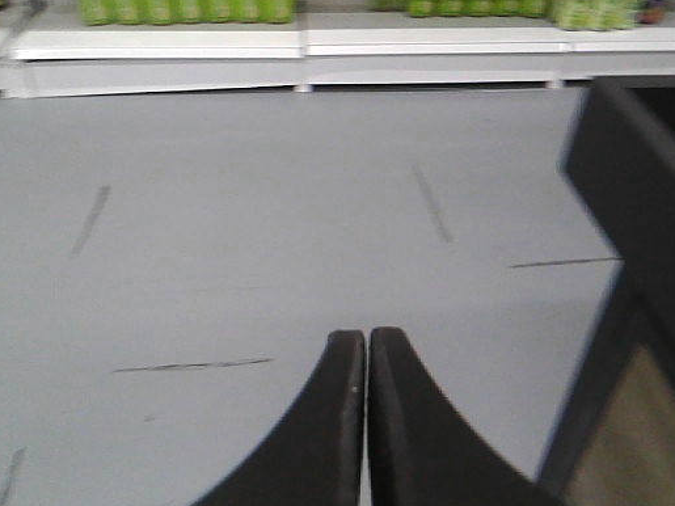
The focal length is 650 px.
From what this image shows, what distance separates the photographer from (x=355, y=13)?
2403mm

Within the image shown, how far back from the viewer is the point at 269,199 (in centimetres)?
175.6

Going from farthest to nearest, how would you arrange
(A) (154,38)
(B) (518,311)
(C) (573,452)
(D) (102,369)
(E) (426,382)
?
(A) (154,38) → (B) (518,311) → (D) (102,369) → (C) (573,452) → (E) (426,382)

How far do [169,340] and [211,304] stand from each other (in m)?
0.123

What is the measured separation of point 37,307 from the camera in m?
1.435

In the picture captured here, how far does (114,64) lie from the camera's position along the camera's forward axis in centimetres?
214.0

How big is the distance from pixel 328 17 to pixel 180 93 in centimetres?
61.6

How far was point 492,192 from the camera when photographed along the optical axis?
180.7 centimetres

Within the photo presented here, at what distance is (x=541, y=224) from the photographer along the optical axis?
1686mm

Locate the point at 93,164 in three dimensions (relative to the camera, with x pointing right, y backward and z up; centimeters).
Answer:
(-69.7, -187.9, 25.6)

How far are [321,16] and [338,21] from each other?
7.6 centimetres

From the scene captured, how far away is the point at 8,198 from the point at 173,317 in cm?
67.2

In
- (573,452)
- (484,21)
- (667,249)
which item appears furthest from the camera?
(484,21)

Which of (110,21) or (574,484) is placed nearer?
(574,484)

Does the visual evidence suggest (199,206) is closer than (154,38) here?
Yes

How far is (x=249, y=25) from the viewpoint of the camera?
2.288m

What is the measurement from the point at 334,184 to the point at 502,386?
2.572 feet

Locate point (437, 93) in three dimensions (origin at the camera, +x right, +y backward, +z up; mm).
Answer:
(358, -2285, 574)

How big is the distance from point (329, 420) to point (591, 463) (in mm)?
760

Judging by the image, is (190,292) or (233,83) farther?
(233,83)

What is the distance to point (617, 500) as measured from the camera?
694 millimetres

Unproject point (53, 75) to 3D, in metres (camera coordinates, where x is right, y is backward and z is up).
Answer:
(-0.929, -2.139, 0.584)

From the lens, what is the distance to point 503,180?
185.6cm
